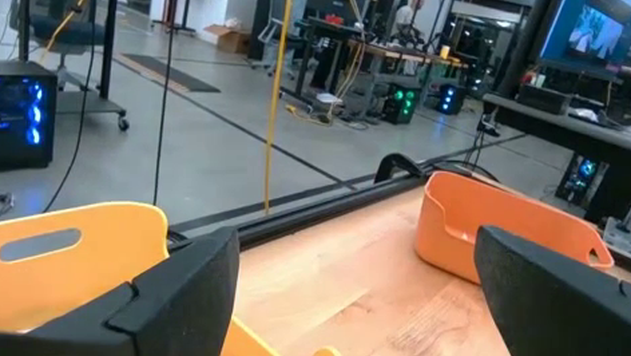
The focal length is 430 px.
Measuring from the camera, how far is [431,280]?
461mm

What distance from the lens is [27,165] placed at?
182.8 cm

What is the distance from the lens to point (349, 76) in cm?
382.3

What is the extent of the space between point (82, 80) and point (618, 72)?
8.882ft

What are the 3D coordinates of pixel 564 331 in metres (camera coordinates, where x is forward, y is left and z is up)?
(0.074, -0.043, -0.026)

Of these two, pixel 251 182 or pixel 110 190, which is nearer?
pixel 110 190

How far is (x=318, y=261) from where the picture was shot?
439 mm

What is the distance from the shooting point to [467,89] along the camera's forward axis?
421.1 centimetres

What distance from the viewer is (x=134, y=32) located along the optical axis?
4481 millimetres

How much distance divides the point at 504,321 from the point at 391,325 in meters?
0.298

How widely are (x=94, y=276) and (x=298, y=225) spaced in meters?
0.239

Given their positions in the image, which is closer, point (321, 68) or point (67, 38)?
point (67, 38)

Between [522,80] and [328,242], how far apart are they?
2.588 ft

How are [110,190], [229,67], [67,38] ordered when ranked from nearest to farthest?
[110,190], [67,38], [229,67]

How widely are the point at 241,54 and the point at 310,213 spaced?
4.897 meters

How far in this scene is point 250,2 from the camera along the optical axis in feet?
16.029

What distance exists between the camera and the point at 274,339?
0.327 metres

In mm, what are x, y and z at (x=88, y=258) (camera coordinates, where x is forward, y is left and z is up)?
(283, 148, -53)

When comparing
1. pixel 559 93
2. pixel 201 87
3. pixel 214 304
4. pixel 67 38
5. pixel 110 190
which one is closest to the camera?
pixel 214 304

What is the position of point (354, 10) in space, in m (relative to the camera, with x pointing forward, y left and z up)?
(3.678, -0.338, 1.444)

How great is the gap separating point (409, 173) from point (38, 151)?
1759 mm

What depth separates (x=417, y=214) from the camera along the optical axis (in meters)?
0.613

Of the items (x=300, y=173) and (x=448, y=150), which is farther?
(x=448, y=150)
